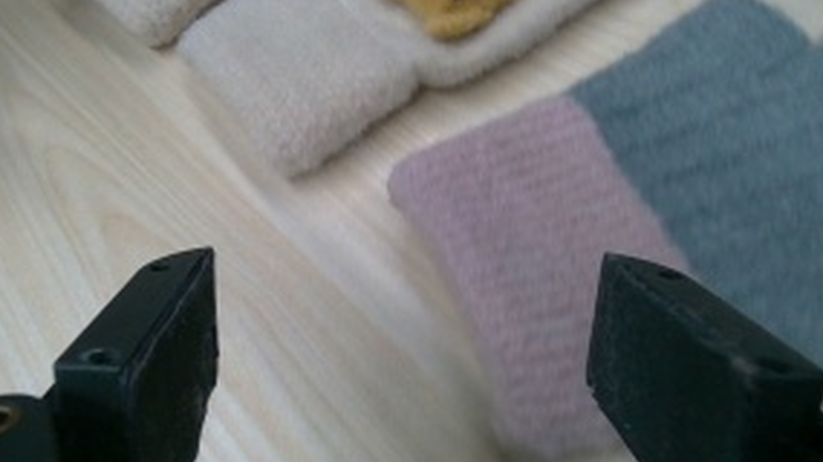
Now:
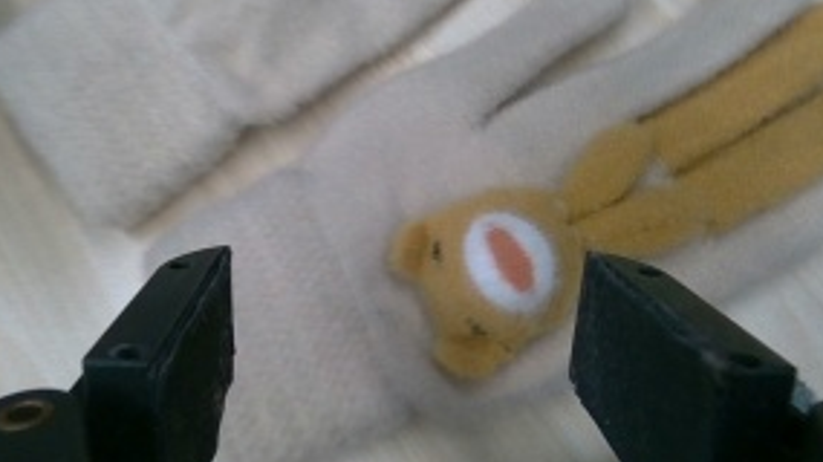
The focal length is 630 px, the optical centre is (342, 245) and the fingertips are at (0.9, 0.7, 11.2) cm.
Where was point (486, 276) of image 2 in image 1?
out of view
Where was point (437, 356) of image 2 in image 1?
[429, 31]
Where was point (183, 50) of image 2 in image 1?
out of view
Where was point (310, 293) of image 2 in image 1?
[317, 21]
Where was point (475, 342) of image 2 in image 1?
[456, 7]
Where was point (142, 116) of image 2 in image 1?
out of view
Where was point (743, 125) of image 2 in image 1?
out of view
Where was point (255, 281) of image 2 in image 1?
[272, 24]
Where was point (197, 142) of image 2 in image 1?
out of view
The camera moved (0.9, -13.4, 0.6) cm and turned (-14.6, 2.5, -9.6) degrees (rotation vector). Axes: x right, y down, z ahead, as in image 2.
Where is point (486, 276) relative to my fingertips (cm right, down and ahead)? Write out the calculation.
Same point in image 1: out of view, so can't triangulate
Depth ≈ 14.6 cm
Right of the camera = (x - centre x) · depth / focal length = (486 - 342) · 14.6 / 630 = 3.3 cm
Down from the camera = (y - centre y) · depth / focal length = (276 - 245) · 14.6 / 630 = 0.7 cm
Offset = (right, down, depth) - fingertips = (3.3, 0.7, 14.6) - (0.9, 0.7, 11.2) = (2.4, 0.0, 3.4) cm
If I closed now, would that point be between the fingertips? no
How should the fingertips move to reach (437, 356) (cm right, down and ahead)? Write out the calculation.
Same point in image 1: (429, 31)
Lens distortion: small
With the camera's turn undone = (429, 31) rotated by (14.6, -2.5, 9.6) degrees = (464, -148)
Parallax in y = -148 - 356 = -504 px
Pixels from centre = -148 - 245 = -393 px
Depth = (focal length · move down - pixels from centre · move ahead) / parallax = (630 · (-13.4) - (-393) · 0.6) / (-504) = (-8442 - (-235.8)) / (-504) = -8206.2 / (-504) = 16.3 cm
Right of the camera = (x - centre x) · depth / focal length = (437 - 342) · 16.3 / 630 = 2.5 cm
Down from the camera = (y - centre y) · depth / focal length = (356 - 245) · 16.3 / 630 = 2.9 cm
Offset = (right, down, depth) - fingertips = (2.5, 2.9, 16.3) - (0.9, 0.7, 11.2) = (1.6, 2.2, 5.1) cm
If I closed now, would that point be between the fingertips? no
